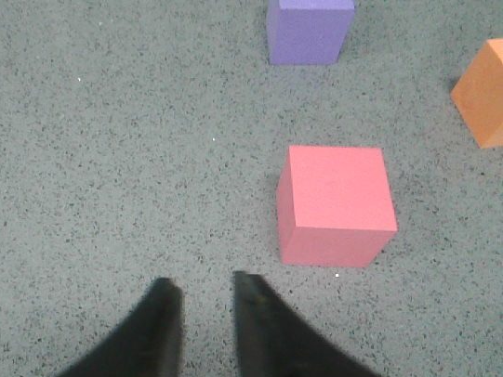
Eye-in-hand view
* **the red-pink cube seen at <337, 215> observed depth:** 0.274 metres
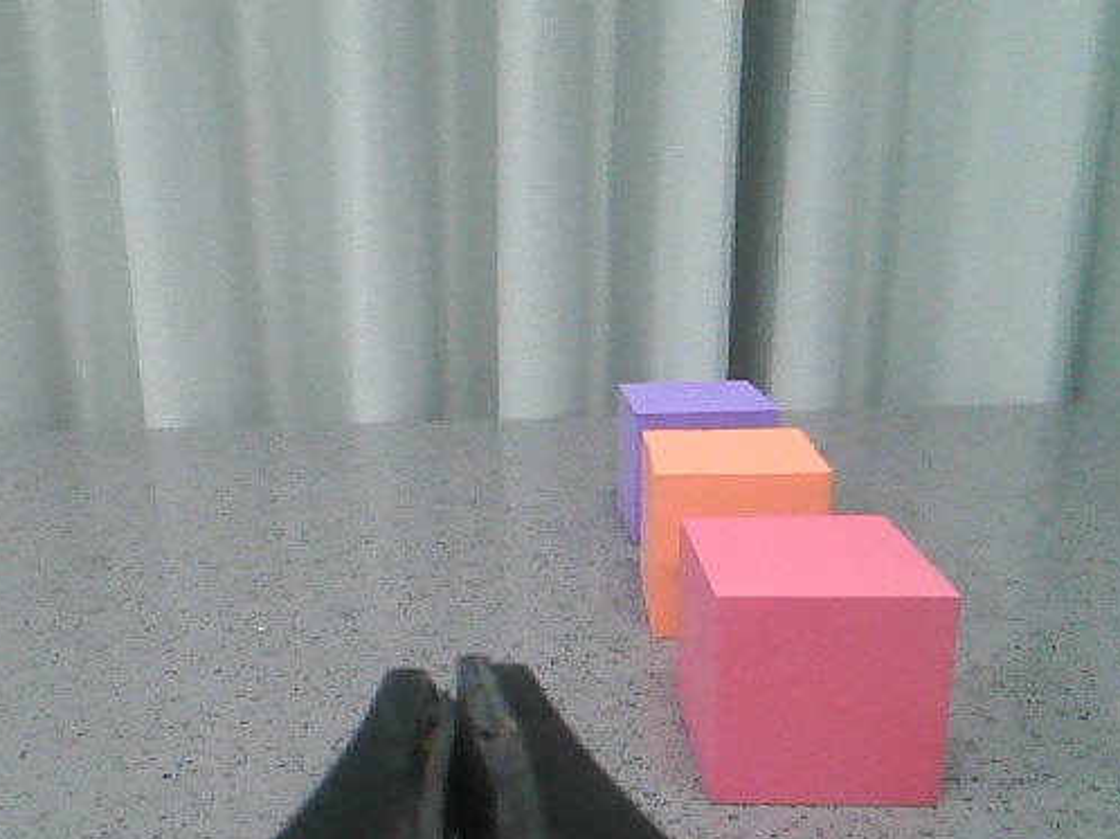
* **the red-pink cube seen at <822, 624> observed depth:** 0.279 metres
